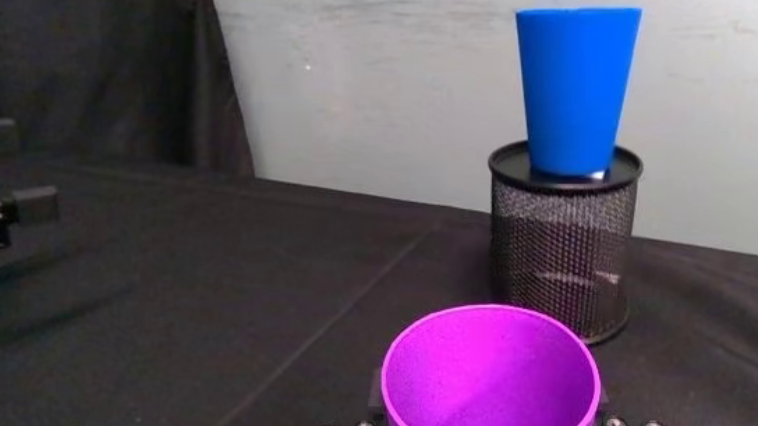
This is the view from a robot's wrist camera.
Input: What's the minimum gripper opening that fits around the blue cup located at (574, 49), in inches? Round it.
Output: about 2 inches
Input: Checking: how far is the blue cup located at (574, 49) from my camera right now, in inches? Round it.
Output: about 10 inches
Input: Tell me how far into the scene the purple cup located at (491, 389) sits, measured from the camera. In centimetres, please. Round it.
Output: about 16 centimetres
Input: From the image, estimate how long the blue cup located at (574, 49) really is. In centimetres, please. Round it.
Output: about 8 centimetres
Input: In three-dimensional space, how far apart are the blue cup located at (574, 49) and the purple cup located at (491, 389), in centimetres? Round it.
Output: about 17 centimetres
